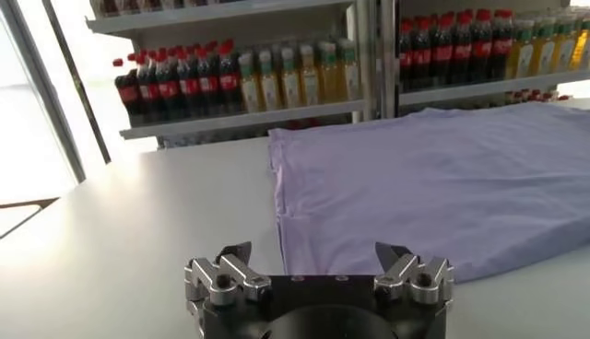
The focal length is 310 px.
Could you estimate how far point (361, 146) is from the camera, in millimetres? The camera is 484 mm from point (361, 146).
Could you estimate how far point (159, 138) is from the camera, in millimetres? The camera is 1432 mm from point (159, 138).
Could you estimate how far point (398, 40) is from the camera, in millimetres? The camera is 932 mm from point (398, 40).
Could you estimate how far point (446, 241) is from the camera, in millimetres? The camera is 261 mm from point (446, 241).
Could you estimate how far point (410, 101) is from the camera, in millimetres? The camera is 1097 mm from point (410, 101).
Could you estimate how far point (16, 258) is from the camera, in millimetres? The camera is 314 mm from point (16, 258).
